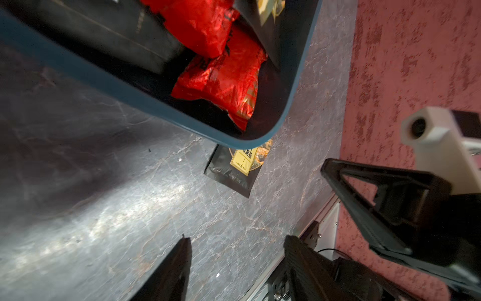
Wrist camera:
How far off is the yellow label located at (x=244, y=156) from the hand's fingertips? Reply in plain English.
The distance separating the yellow label located at (x=244, y=156) from the fingertips is 10.8 cm.
